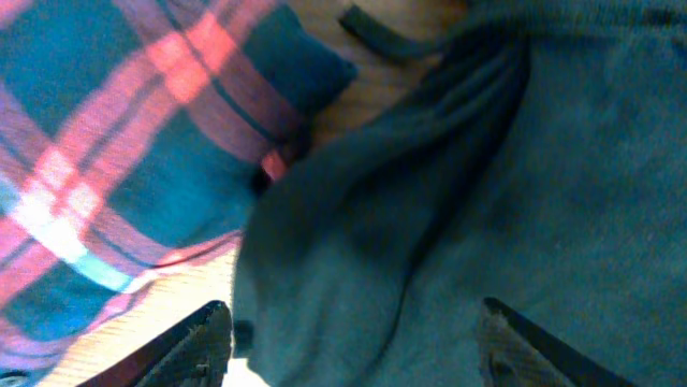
1. To back away from the dark cloth at <483, 194>, should the gripper move toward the left or right side of the image?
1) right
2) left
2
2. If this photo were flipped top-to-bottom, on which side would the plaid cloth at <119, 161> appear, right or left?
1) right
2) left
2
